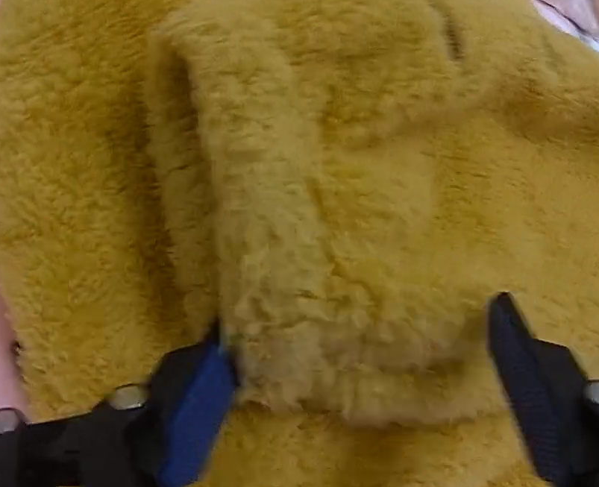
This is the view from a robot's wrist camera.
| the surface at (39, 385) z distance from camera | 10.4 centimetres. |
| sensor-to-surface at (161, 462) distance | 7.0 centimetres. |
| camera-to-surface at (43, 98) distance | 10.9 centimetres. |
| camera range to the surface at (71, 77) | 11.2 centimetres. |
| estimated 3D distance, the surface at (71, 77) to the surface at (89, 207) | 3.7 centimetres. |
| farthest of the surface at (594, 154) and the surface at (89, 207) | The surface at (594, 154). |
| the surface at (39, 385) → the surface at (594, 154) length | 24.3 centimetres. |
